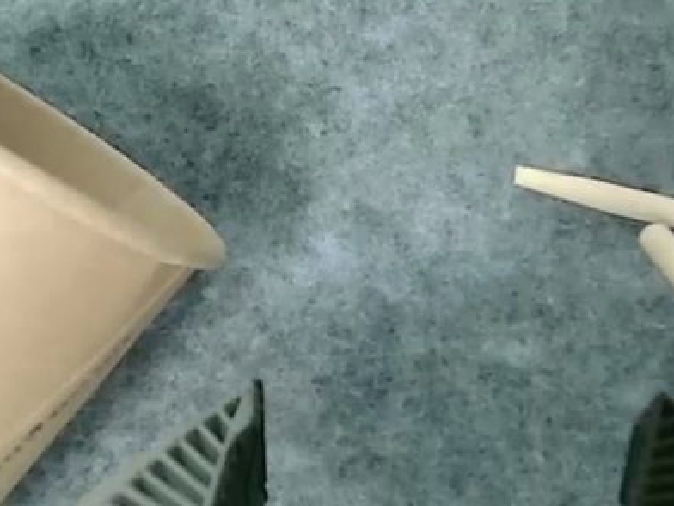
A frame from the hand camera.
1. Tell me the distance from the viewpoint to the spot at pixel (320,470).
about 150 mm
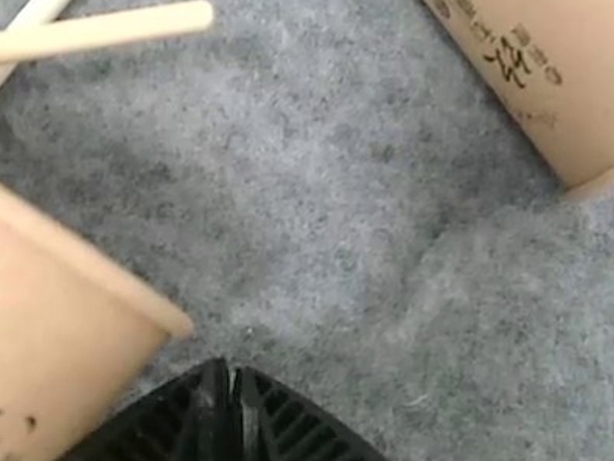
2. Tell me the distance from the viewpoint to the spot at pixel (202,197).
about 148 mm
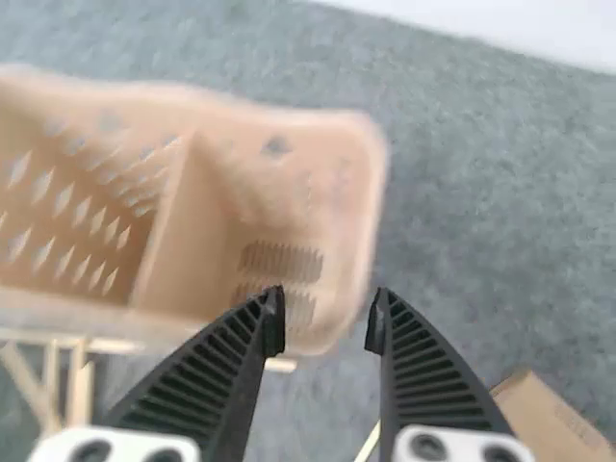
3. Tell me the distance from the viewpoint to the spot at pixel (398,388).
about 91 mm
